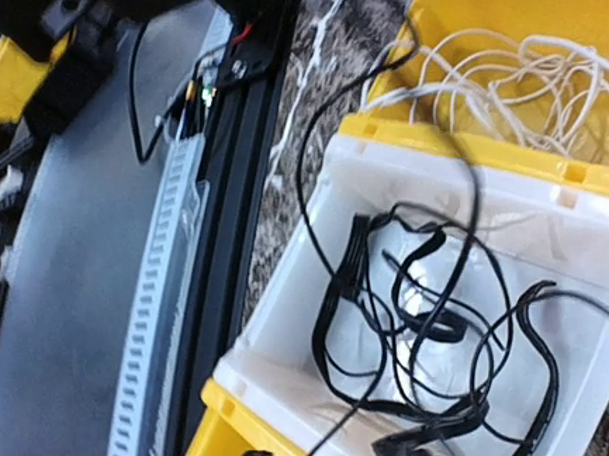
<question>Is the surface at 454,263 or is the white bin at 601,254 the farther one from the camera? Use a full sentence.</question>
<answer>Looking at the surface at 454,263 and the white bin at 601,254, the one further back is the surface at 454,263.</answer>
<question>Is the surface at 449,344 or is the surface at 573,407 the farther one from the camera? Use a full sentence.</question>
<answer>Looking at the surface at 449,344 and the surface at 573,407, the one further back is the surface at 449,344.</answer>
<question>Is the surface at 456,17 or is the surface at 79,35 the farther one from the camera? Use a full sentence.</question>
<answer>Looking at the surface at 456,17 and the surface at 79,35, the one further back is the surface at 79,35.</answer>
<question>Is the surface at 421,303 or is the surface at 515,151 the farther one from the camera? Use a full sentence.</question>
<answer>Looking at the surface at 421,303 and the surface at 515,151, the one further back is the surface at 421,303.</answer>
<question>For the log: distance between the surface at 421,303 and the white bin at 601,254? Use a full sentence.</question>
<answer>The white bin at 601,254 lies at a distance from the surface at 421,303 of about 99 mm.</answer>
